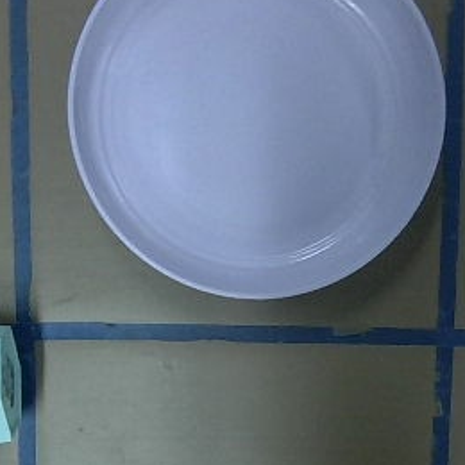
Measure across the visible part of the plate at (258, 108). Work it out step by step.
Physical span ≈ 19.9 cm
Edges: (68, 107), (444, 107)
Span in pixels = 444 - 68 = 376 px
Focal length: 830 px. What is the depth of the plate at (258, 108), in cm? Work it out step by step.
Distance = focal length · physical span / span in pixels = 830 · 19.9 / 376 = 43.9 cm
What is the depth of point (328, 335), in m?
0.479
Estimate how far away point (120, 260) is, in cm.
47.6
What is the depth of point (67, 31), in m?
0.462
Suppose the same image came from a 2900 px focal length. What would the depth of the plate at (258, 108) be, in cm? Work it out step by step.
Distance = focal length · physical span / span in pixels = 2900 · 19.9 / 376 = 153.5 cm
